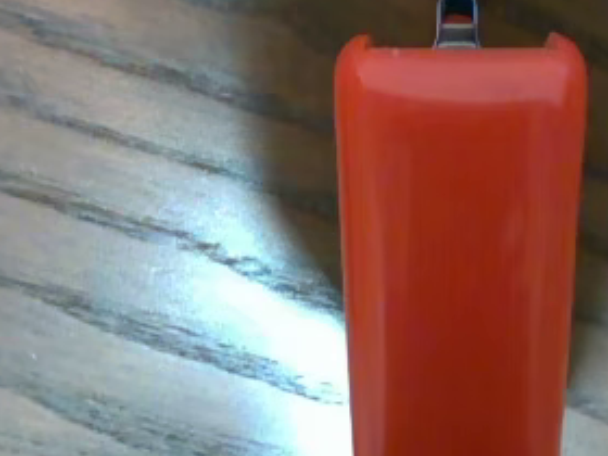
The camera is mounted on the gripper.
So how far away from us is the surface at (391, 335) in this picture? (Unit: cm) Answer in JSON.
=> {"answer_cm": 6.4}
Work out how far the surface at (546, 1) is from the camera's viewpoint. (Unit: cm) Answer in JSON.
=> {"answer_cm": 8.0}
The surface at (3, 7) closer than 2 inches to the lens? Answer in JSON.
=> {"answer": false}
